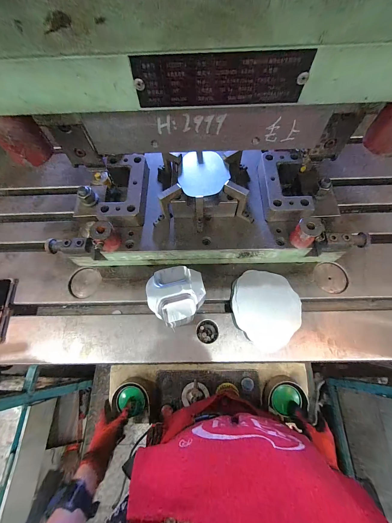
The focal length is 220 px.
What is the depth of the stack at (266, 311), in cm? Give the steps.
Edges: (266, 271), (266, 352)
Physical span ≈ 19.7 cm
Apparent span = 352 - 271 = 81 px
Depth = focal length · physical span / apparent span = 220 · 19.7 / 81 = 53.5 cm
